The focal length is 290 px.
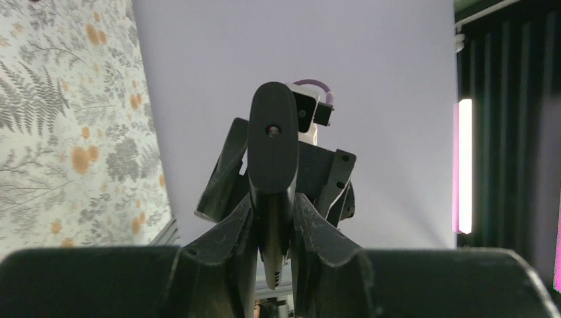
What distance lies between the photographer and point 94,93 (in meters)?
0.534

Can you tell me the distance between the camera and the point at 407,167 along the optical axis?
3.047 ft

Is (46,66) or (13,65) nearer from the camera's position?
(13,65)

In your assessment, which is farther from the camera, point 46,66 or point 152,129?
point 152,129

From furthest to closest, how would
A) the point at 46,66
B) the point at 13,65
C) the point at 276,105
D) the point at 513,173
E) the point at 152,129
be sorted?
the point at 513,173 > the point at 152,129 > the point at 46,66 > the point at 13,65 > the point at 276,105

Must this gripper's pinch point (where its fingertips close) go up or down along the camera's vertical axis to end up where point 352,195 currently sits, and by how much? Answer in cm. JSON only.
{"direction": "down", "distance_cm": 2.4}

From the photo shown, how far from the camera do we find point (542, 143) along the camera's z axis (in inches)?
76.79

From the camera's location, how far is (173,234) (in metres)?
0.864

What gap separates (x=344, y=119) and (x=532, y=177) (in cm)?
200.9

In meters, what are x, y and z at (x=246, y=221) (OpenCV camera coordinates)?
(-0.012, 0.021, 0.099)

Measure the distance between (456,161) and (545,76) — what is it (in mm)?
1626

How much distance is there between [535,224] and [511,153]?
1.811 feet

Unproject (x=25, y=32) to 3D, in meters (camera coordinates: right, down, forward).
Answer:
(-0.352, -0.178, 0.387)

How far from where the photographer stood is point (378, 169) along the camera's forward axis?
3.030 feet

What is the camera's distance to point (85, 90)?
0.507 meters

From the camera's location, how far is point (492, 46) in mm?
2194

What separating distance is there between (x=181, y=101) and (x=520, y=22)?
245.8 centimetres

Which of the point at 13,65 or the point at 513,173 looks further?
the point at 513,173

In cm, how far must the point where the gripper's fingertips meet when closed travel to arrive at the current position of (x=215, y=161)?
76.0

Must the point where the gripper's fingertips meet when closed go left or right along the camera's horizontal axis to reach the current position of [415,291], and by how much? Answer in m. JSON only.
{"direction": "right", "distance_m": 0.016}

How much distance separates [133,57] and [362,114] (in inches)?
26.36

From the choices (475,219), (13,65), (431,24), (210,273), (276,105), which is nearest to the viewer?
(210,273)

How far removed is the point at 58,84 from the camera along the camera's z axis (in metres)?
0.439

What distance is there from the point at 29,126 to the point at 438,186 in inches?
41.01

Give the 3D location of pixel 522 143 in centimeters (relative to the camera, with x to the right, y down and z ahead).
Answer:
(176.0, -13.6, 205.8)

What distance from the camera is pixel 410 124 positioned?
0.907m

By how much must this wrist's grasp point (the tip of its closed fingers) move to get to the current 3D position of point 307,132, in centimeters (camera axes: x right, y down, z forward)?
(2.9, -5.0, 15.2)
